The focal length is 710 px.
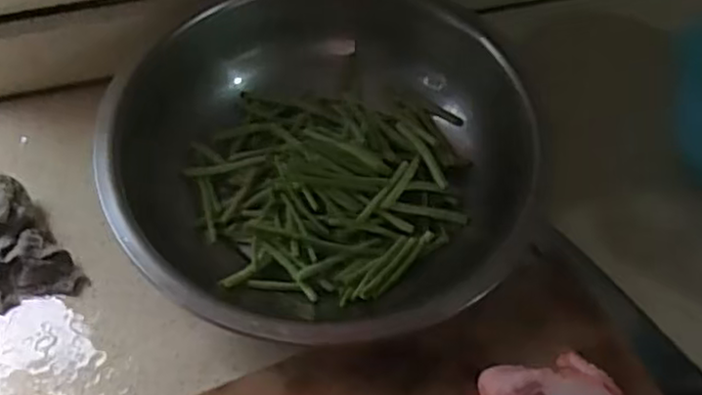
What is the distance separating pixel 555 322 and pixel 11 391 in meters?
0.363

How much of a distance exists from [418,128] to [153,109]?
20.2cm

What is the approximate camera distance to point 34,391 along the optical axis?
0.461m

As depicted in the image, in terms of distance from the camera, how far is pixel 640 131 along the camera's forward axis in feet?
1.909

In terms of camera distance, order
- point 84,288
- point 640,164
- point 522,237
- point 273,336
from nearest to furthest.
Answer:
point 273,336 < point 522,237 < point 84,288 < point 640,164

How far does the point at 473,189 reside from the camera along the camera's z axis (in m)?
0.533

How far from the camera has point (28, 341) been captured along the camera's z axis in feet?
1.586

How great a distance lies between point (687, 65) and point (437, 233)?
0.748ft

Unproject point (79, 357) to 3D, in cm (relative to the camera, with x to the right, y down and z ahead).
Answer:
(-18.7, 11.0, 48.1)

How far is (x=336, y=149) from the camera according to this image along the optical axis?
52.6cm

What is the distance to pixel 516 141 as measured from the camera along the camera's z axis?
51.2 centimetres

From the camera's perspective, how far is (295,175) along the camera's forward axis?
0.513 meters

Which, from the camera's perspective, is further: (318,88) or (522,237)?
(318,88)

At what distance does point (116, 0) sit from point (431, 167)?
0.942 ft

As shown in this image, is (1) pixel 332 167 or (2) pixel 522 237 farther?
(1) pixel 332 167

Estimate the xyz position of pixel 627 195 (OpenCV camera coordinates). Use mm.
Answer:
(216, -2, 560)

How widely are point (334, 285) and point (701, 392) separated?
25.6 cm

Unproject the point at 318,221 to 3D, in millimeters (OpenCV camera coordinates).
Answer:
(-24, 17, 509)

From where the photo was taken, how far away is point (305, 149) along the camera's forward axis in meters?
0.520

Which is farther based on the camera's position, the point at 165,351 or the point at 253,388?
the point at 165,351

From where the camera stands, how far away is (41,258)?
49.5 cm

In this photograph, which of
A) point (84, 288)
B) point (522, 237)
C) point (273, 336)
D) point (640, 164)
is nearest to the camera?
point (273, 336)

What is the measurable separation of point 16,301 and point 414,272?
28.4 cm
